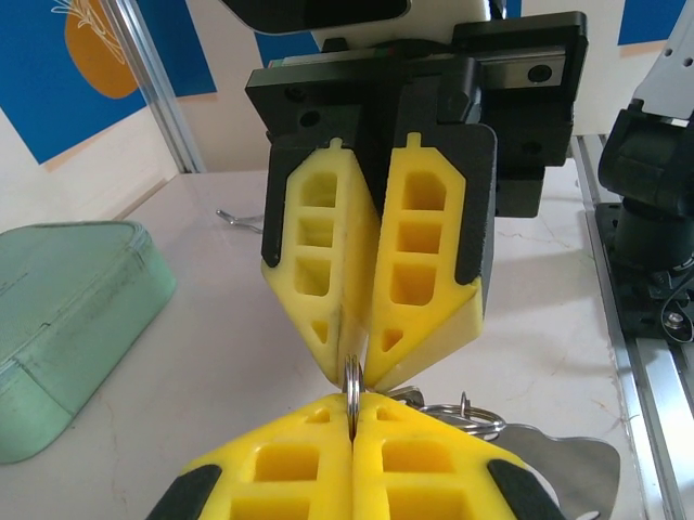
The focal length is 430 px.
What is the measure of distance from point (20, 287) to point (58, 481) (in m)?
0.195

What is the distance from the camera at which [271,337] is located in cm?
43.0

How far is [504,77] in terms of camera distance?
0.392 ft

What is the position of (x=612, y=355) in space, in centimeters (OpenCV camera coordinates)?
(21.2, 7.7, 33.9)

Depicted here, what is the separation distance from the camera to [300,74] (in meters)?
0.128

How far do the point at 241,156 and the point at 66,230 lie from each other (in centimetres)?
42.3

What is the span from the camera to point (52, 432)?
1.218 ft

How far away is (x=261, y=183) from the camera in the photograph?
2.401 feet

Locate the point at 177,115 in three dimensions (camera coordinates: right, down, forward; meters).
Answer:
(-0.339, -0.287, 0.844)

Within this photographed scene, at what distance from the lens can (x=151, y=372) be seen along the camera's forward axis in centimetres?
42.3

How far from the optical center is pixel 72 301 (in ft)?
1.301

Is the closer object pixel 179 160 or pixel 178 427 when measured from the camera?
pixel 178 427

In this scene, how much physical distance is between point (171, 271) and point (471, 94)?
1.740ft

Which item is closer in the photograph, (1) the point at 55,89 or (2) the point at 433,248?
(2) the point at 433,248

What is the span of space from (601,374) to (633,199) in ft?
0.487

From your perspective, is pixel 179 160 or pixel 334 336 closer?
pixel 334 336

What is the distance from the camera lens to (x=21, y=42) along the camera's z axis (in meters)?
0.606

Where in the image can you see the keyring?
[352, 379]
